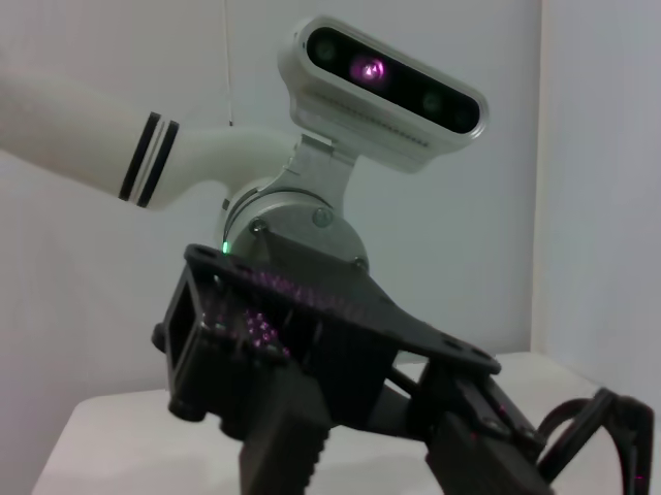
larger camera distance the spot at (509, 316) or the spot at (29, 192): The spot at (509, 316).
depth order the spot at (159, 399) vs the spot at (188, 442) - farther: The spot at (159, 399).
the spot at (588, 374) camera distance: 73.2 centimetres.
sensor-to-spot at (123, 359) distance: 73.1 centimetres.
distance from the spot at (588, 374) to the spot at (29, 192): 65.6 centimetres.
